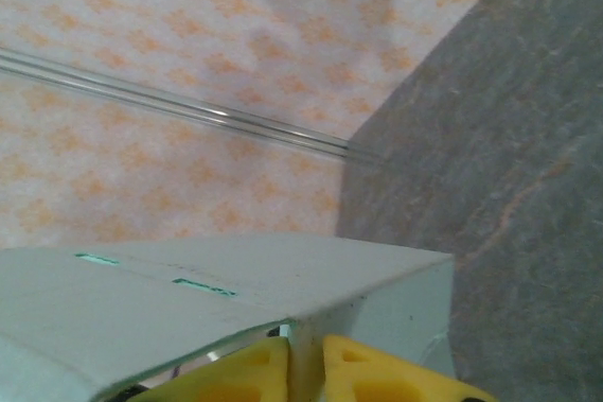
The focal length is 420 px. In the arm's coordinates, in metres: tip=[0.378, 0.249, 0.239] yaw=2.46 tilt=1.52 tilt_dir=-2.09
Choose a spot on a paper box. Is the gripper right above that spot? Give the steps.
Paper box: at (66, 327)
Going straight down, the gripper lands at: (306, 355)
Offset right in the image: about 0.010 m (measured in the arm's xy plane; from this camera angle, the point appears left of the landing spot)
Offset up in the image: about -0.011 m (measured in the arm's xy plane; from this camera angle, the point appears above the landing spot)
Image right, in the arm's axes = (cos(yaw), sin(yaw)) = (cos(2.46), sin(2.46)) = (-0.777, 0.630)
Image up, in the arm's axes = (-sin(yaw), cos(yaw)) = (-0.630, -0.777)
Move = offset right * image right + offset up * image up = 0.010 * (-0.777, 0.630) + (-0.011) * (-0.630, -0.777) = (-0.001, 0.015) m
Target = tip + move = (0.378, 0.249) + (-0.001, 0.015) = (0.377, 0.264) m
Distance to move = sqrt((-0.001)^2 + 0.015^2) = 0.015 m
Lined up (within 0.02 m)? 0.015 < 0.02, so yes
